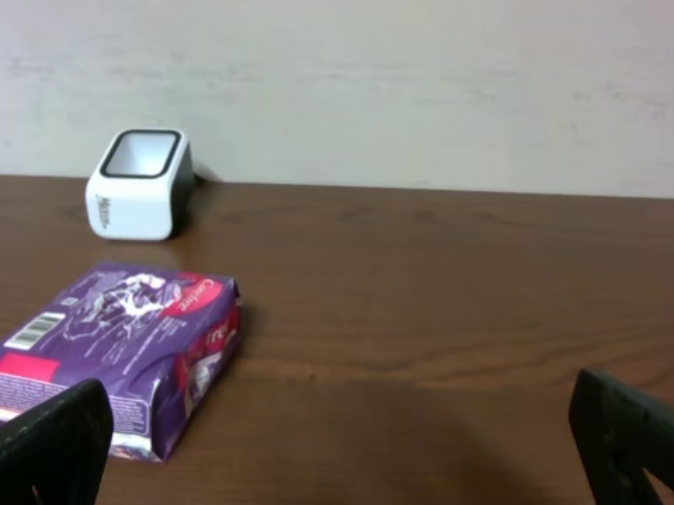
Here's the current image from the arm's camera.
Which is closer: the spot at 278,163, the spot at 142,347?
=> spot at 142,347
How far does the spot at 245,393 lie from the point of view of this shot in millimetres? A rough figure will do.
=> 308
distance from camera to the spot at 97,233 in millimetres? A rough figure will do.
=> 470
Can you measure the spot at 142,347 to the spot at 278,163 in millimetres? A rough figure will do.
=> 375
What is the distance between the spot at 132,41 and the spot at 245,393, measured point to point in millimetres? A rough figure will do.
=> 439
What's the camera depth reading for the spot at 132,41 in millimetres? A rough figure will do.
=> 522
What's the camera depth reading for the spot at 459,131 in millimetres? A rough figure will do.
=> 565
